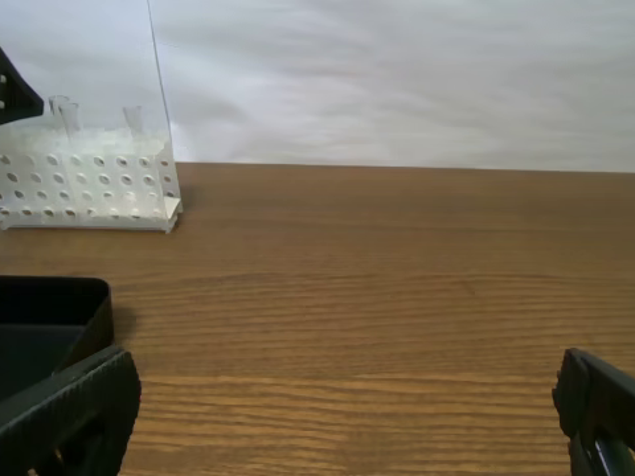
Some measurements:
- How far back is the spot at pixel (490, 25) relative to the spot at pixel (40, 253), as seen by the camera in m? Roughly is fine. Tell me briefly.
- My estimate is 0.09 meters.
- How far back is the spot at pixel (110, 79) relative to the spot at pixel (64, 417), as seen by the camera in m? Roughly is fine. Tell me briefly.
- My estimate is 0.50 meters.
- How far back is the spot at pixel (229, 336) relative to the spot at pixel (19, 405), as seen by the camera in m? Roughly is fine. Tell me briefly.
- My estimate is 0.28 meters.
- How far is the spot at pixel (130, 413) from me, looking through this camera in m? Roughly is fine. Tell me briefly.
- 0.09 meters, roughly.
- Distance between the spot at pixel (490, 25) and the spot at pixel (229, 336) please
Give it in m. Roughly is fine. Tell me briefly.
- Around 0.49 meters, point to point.
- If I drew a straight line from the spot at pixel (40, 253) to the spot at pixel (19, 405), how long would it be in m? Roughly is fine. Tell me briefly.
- Best guess: 0.43 meters.
